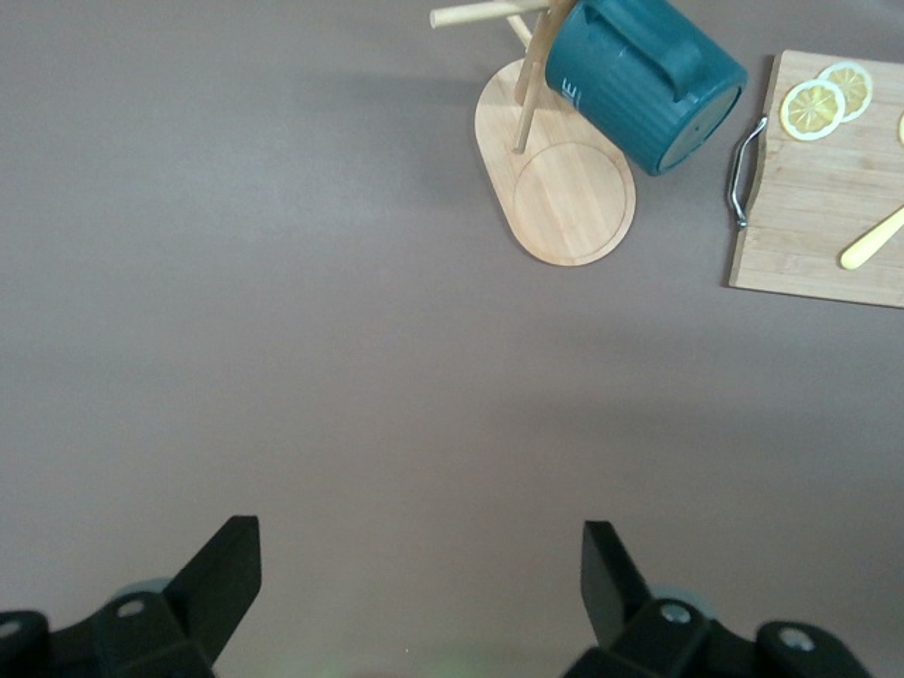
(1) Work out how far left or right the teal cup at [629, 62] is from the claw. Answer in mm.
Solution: Right: 108 mm
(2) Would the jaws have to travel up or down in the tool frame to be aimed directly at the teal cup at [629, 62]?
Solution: Up
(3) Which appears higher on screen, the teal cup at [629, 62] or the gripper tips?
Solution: The teal cup at [629, 62]
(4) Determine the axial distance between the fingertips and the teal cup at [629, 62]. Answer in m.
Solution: 0.163 m
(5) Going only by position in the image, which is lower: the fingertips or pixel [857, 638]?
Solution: Pixel [857, 638]
